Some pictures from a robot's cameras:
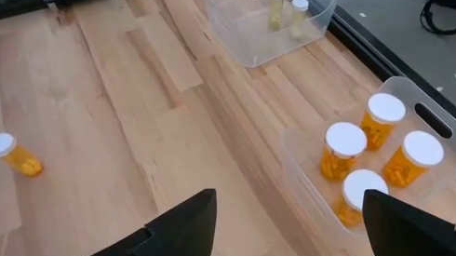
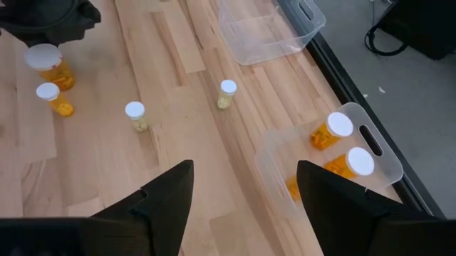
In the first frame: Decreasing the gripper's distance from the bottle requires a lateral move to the left.
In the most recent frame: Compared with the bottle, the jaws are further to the right in the image.
